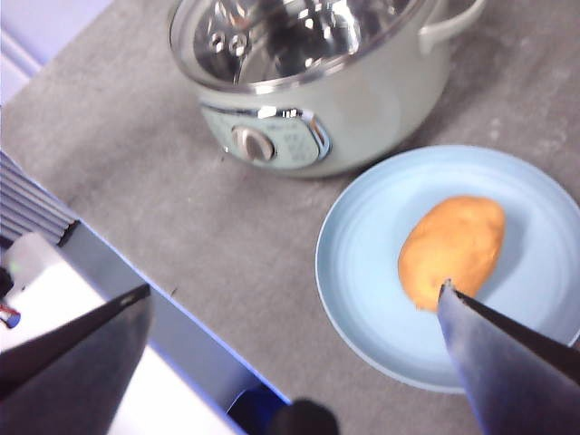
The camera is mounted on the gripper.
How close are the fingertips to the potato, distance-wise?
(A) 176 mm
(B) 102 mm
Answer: (A) 176 mm
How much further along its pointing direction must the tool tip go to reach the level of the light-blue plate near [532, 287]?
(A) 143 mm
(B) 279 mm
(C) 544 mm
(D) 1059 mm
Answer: (A) 143 mm
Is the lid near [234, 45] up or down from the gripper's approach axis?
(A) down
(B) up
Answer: (B) up
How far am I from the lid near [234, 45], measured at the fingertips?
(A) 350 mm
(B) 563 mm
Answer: (A) 350 mm
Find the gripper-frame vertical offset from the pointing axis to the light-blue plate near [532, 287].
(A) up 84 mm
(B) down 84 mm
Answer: (B) down 84 mm
